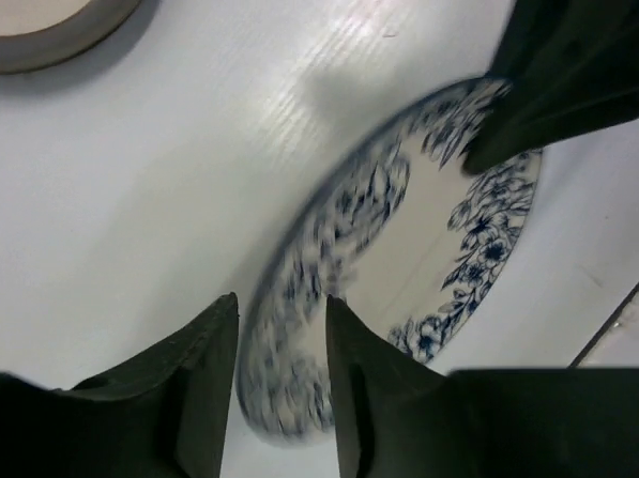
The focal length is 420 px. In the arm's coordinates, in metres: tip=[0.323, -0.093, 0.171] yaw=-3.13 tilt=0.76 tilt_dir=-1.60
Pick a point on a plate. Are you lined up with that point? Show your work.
Plate: at (407, 237)
Where the gripper would land if lowered straight down: (281, 290)
Gap right in the picture ≈ 0.069 m
Gap up in the picture ≈ 0.018 m
Picture right, in the arm's axes = (cos(yaw), sin(yaw)) = (cos(-3.13), sin(-3.13)) = (-1.000, -0.012)
Picture up, in the arm's axes = (-sin(yaw), cos(yaw)) = (0.012, -1.000)
Move = gap right * picture right + gap up * picture up = 0.069 * (-1.000, -0.012) + 0.018 * (0.012, -1.000) = (-0.069, -0.019) m
New position = tip + move = (0.323, -0.093) + (-0.069, -0.019) = (0.254, -0.112) m
Distance to move = sqrt((-0.069)^2 + (-0.019)^2) = 0.072 m
Lined up (within 0.02 m)? 0.072 >= 0.02, so no
